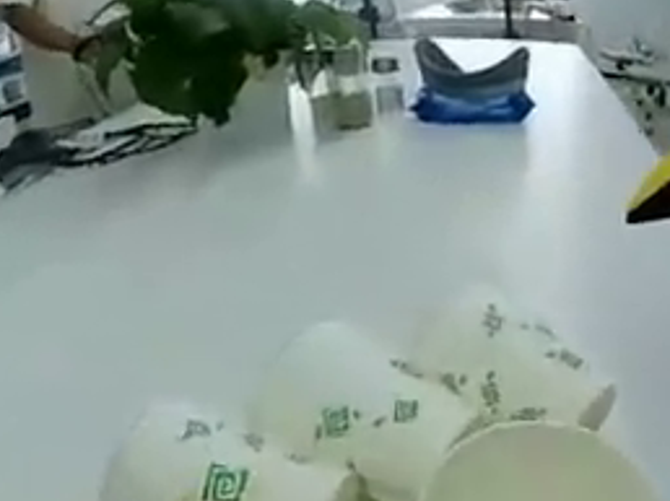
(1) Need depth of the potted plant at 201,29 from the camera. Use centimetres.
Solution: Around 65.4 cm.
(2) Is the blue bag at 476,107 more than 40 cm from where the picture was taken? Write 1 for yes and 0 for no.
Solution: 1
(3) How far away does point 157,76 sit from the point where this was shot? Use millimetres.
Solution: Looks like 735 mm.
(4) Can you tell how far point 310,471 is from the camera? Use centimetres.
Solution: Around 18.4 cm.
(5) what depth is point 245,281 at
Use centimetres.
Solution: 42.8 cm from the camera.
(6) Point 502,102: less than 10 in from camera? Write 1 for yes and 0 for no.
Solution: 0
